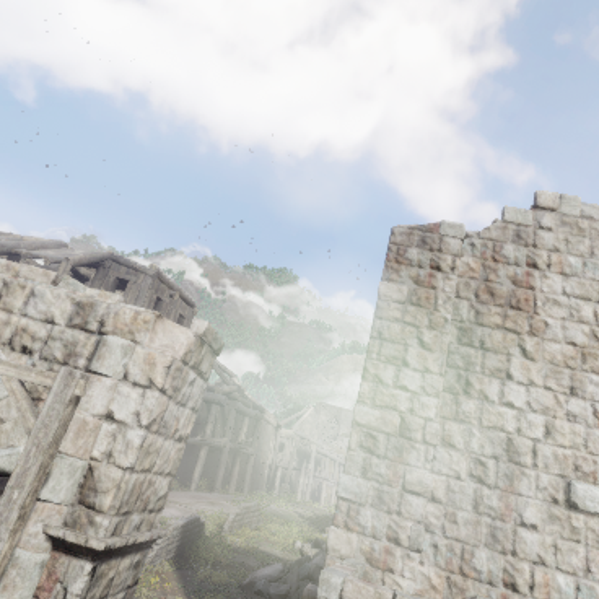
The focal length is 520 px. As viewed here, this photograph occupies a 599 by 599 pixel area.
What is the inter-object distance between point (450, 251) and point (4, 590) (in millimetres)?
8386

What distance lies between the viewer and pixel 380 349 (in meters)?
8.82

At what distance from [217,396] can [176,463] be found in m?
18.9

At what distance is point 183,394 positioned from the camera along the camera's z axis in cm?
1021

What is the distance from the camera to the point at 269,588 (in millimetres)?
14027

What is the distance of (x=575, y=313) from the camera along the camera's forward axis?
346 inches

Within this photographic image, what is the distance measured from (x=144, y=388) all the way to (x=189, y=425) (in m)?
2.35

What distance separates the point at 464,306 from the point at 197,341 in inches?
198

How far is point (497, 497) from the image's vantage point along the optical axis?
8105mm

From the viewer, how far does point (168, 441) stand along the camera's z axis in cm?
1008

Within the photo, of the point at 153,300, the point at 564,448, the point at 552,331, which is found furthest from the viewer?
the point at 153,300

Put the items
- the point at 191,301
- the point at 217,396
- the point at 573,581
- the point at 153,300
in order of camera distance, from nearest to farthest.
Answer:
the point at 573,581
the point at 153,300
the point at 191,301
the point at 217,396

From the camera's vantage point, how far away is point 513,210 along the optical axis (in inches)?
377

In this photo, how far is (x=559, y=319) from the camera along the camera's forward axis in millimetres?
8792

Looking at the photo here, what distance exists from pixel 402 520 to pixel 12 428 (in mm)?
6242

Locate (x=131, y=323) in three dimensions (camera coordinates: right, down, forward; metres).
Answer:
(-2.92, 0.36, 9.41)

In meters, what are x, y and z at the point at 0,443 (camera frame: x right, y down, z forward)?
(-4.66, 2.19, 8.80)

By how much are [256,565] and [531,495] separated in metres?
10.7

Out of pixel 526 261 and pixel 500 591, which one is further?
pixel 526 261

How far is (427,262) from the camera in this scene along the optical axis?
9.19 metres

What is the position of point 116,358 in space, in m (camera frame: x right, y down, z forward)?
(-3.01, 0.93, 9.02)

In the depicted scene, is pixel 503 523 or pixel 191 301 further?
pixel 191 301

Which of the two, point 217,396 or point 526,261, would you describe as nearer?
point 526,261
